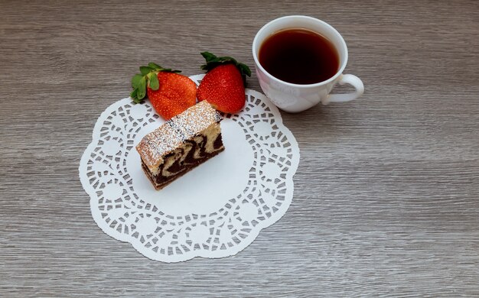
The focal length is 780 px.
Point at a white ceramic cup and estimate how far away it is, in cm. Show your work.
Position in the image: (307, 91)
Edge pixels: (262, 27), (343, 102)
Span in pixels = √((343 - 262)² + (102 - 27)²) = 110 px
True span ≈ 9.2 cm
Depth = focal length · true span / span in pixels = 780 · 9.2 / 110 = 65.2 cm
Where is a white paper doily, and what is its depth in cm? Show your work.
Position in the image: (200, 192)
Edge pixels: (86, 191), (293, 174)
Span in pixels = √((293 - 86)² + (191 - 174)²) = 208 px
True span ≈ 16.9 cm
Depth = focal length · true span / span in pixels = 780 · 16.9 / 208 = 63.4 cm
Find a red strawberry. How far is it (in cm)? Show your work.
Position in the image: (164, 90)
Edge pixels: (132, 78), (195, 102)
Span in pixels = √((195 - 132)² + (102 - 78)²) = 67 px
True span ≈ 5.8 cm
Depth = focal length · true span / span in pixels = 780 · 5.8 / 67 = 67.5 cm
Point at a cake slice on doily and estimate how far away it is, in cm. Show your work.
Position in the image: (180, 144)
Edge pixels: (145, 173), (219, 114)
Span in pixels = √((219 - 145)² + (173 - 114)²) = 95 px
True span ≈ 7.6 cm
Depth = focal length · true span / span in pixels = 780 · 7.6 / 95 = 62.4 cm
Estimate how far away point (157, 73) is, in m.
0.673
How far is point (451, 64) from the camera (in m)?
0.705
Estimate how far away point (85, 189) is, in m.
0.632
